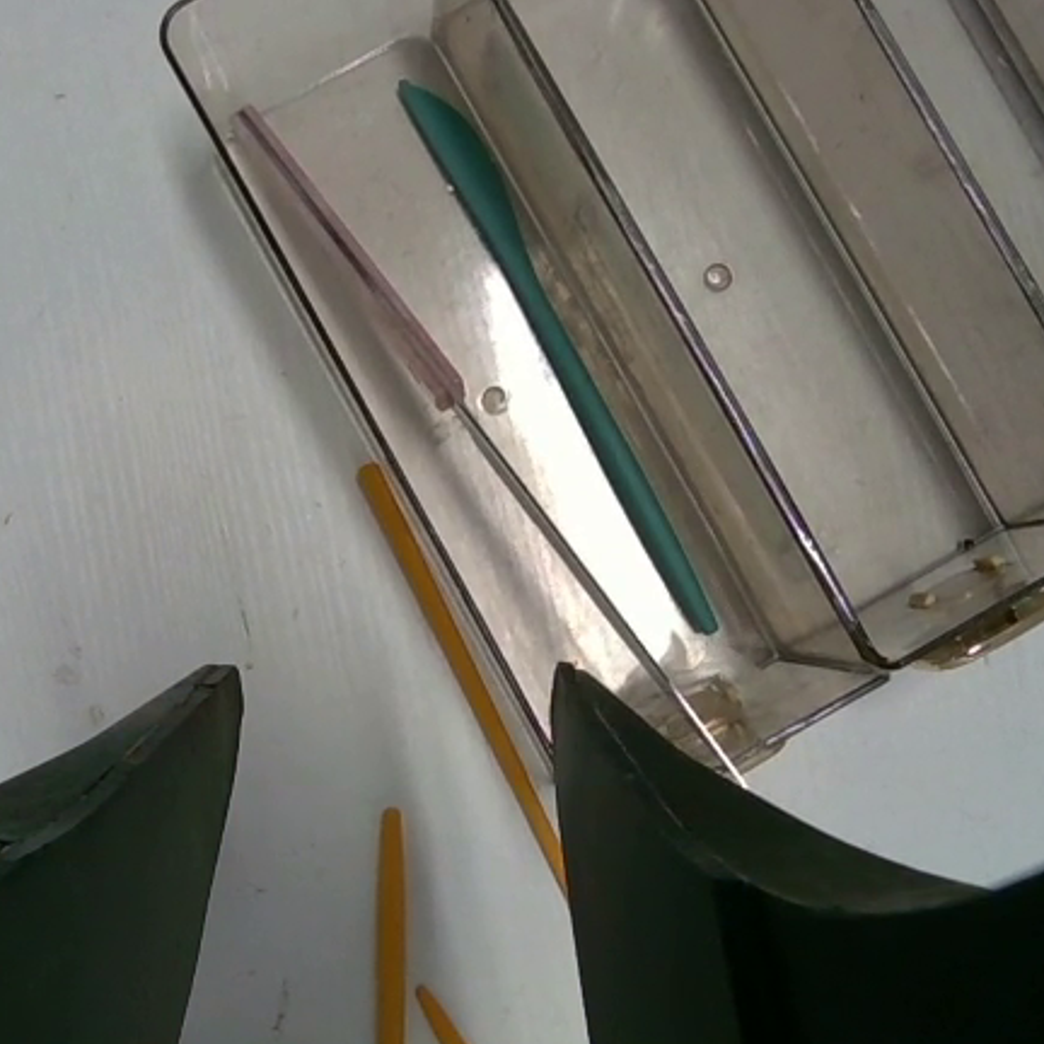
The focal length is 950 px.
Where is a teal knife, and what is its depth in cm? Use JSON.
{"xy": [554, 356], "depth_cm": 28.2}
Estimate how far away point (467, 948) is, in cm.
28.1
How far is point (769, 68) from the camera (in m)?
0.282
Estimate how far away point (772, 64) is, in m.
0.280
